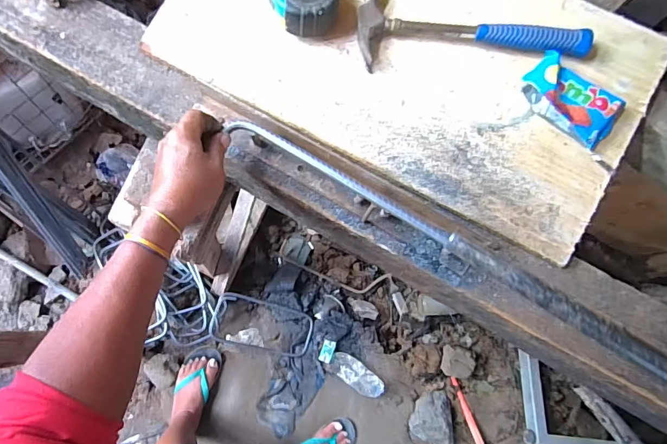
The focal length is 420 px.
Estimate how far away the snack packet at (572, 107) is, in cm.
48.2
